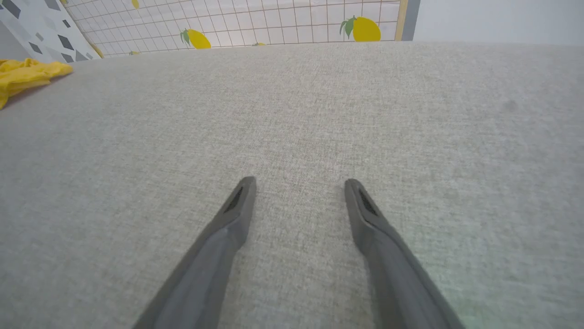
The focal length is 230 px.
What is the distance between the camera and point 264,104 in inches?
6.58

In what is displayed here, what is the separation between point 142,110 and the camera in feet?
0.612

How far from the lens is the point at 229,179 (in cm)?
12.0

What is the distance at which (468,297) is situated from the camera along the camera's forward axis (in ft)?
0.237

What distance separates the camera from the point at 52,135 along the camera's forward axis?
0.183 metres

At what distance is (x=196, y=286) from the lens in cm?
6.0

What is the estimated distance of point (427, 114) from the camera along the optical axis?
0.137 metres

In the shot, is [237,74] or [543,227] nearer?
[543,227]

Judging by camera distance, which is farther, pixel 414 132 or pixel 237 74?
pixel 237 74

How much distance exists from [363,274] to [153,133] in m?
0.160

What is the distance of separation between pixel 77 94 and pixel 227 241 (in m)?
0.284

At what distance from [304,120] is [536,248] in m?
0.123

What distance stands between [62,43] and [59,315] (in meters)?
1.463

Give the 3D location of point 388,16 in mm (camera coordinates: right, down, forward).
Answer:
(268, -405, 615)

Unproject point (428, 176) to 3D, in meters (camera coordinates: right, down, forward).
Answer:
(0.065, 0.006, 0.106)

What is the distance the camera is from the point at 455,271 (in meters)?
0.078

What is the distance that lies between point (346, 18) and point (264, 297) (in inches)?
29.63

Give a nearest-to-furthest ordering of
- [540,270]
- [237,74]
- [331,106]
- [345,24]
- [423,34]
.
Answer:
1. [540,270]
2. [331,106]
3. [237,74]
4. [345,24]
5. [423,34]

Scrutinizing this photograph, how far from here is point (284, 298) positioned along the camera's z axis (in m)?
0.080

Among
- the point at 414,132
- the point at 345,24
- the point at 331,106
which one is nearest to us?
the point at 414,132

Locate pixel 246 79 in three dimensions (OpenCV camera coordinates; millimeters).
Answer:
(-41, -74, 200)

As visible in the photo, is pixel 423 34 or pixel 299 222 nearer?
pixel 299 222

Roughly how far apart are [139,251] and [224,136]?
78 millimetres
